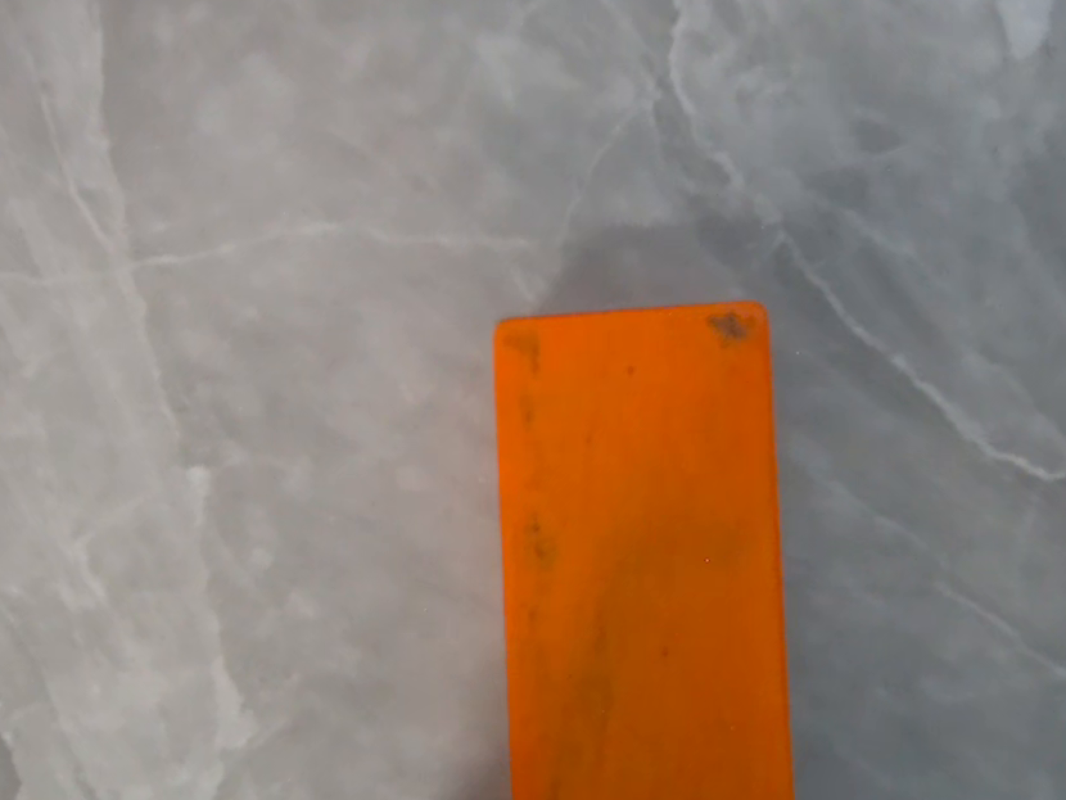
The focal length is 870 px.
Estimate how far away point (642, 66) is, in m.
0.105
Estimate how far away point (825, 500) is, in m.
0.102
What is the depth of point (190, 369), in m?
0.107
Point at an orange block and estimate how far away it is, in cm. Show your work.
Position in the image: (638, 475)
Edges: (512, 792), (790, 777)
Size in pixels = sqrt((790 - 512)^2 + (792 - 777)^2) = 278 px
Actual size ≈ 2.7 cm
Distance = focal length * actual size / size in pixels = 870 * 2.7 / 278 = 8.4 cm
